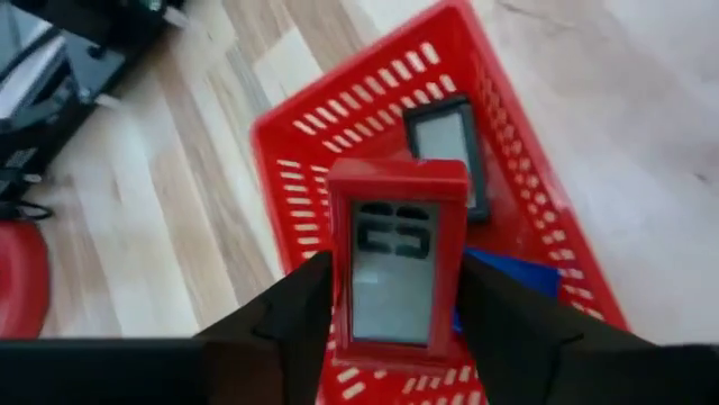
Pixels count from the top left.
Relative to the gripper, the basket @ (303, 169) is on the left.
Looking down the gripper's axis, the fingertips are behind the basket @ (303, 169) by 92 millimeters.
